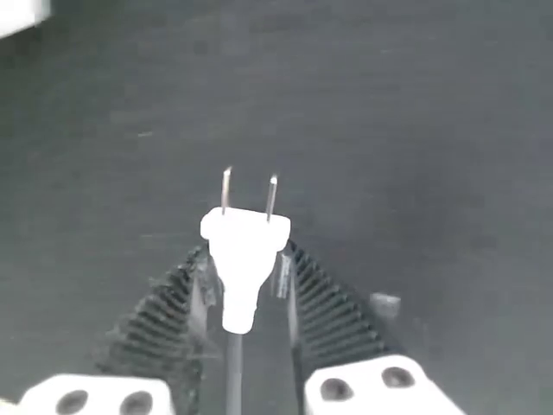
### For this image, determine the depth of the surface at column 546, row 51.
6.7 in

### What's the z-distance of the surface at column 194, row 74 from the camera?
5.5 in

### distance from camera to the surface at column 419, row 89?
6.4 in

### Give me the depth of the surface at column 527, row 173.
7.3 in

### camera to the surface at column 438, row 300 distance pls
7.7 in

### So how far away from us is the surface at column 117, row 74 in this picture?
5.3 in

